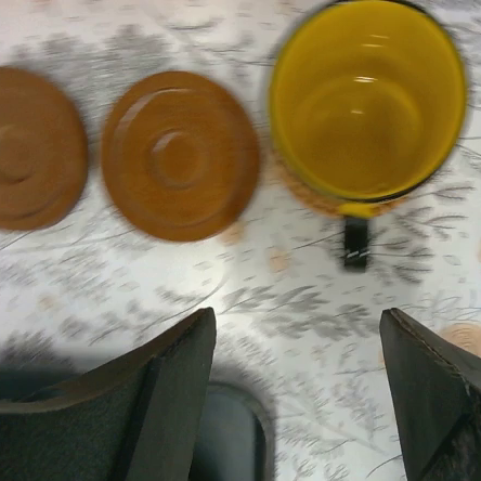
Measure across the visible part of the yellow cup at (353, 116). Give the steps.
Real span ≈ 8.3 cm
Edge pixels: (276, 59), (431, 174)
Apparent span = √((431 - 276)² + (174 - 59)²) = 193 px
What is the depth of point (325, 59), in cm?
22.0
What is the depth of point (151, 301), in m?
0.294
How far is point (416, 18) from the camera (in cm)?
17.7
